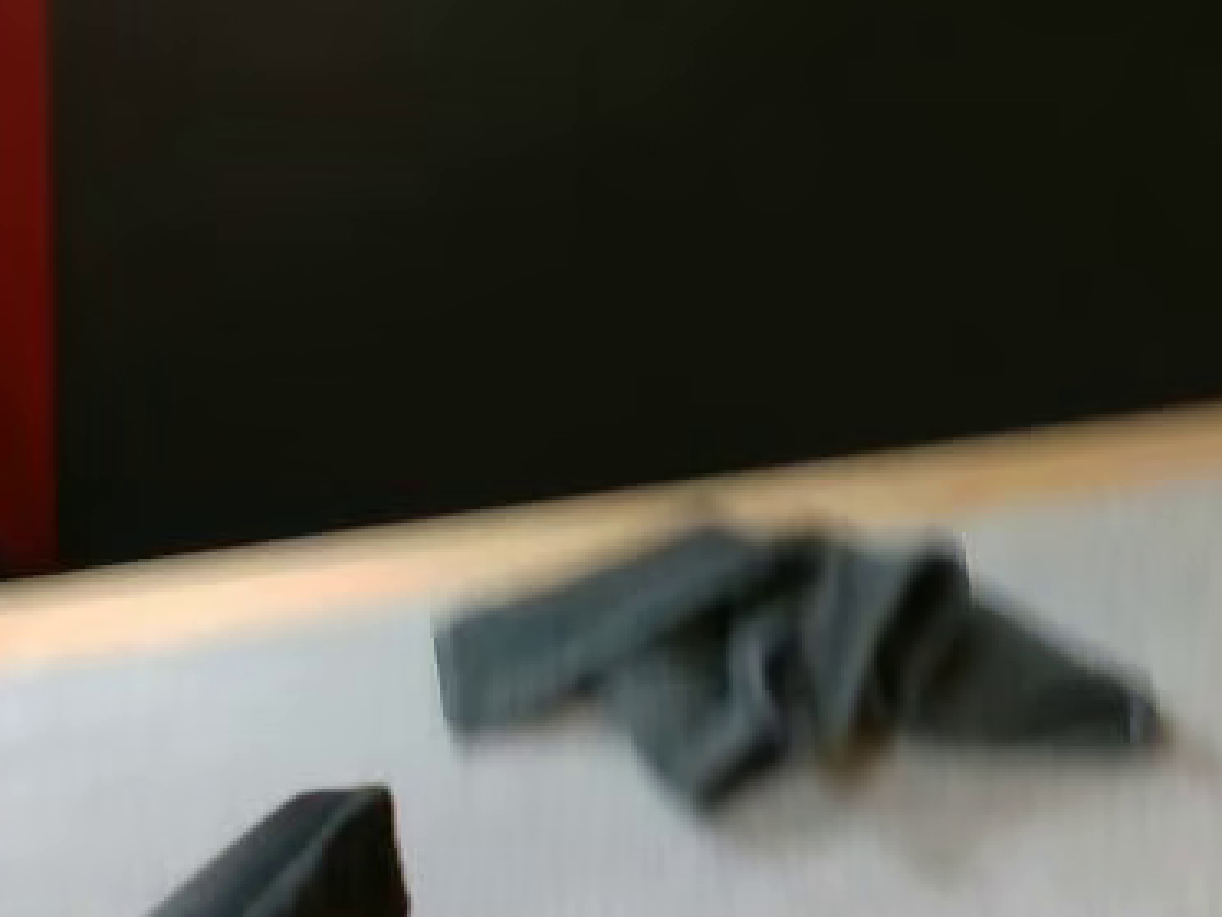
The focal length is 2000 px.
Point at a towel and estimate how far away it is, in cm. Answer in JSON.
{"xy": [740, 655], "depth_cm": 72.5}
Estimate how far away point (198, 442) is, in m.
1.423
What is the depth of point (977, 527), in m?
0.837
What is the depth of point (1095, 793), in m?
0.684
